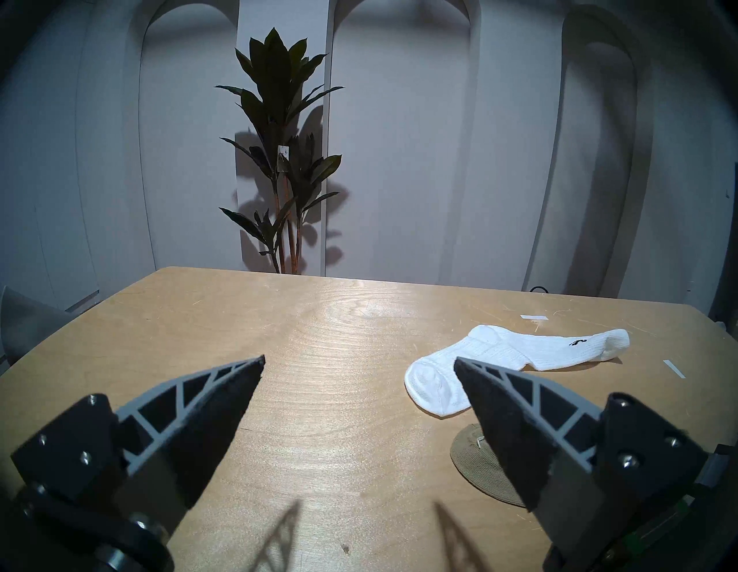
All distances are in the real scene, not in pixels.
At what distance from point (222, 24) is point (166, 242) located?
148.6 cm

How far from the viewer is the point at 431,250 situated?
6.193ft

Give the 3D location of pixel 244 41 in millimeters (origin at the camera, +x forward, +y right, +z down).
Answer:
(1259, -631, -1289)

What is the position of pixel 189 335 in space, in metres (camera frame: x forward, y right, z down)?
(0.321, -0.210, 0.062)

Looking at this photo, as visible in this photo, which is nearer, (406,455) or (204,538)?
(204,538)

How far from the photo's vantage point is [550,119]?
138.6 cm

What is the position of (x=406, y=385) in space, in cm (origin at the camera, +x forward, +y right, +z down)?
(26.3, 4.1, 9.6)

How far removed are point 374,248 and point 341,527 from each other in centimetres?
179.7

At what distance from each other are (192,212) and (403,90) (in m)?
1.56

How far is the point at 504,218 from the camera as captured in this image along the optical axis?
1614mm

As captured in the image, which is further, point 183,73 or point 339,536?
point 183,73

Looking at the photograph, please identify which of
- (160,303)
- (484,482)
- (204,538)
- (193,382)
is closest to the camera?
(193,382)

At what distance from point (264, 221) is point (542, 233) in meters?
1.80

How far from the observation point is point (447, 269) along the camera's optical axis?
1.78 meters

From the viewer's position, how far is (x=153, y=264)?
1.94 metres

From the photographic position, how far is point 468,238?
1670mm

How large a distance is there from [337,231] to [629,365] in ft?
5.61

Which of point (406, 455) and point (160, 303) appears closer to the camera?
point (406, 455)

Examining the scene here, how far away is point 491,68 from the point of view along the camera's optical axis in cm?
130.4

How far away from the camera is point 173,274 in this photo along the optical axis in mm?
488

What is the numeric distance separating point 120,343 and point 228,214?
1.19 meters

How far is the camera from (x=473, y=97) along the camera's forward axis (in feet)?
4.63

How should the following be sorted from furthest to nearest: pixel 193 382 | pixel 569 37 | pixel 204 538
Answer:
pixel 569 37 > pixel 204 538 > pixel 193 382
